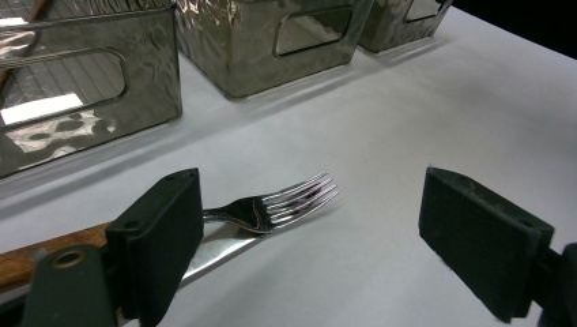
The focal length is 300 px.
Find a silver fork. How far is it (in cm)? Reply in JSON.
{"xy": [261, 214], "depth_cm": 16.3}
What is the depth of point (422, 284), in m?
0.157
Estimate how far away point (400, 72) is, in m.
0.316
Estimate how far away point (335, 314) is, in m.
0.139
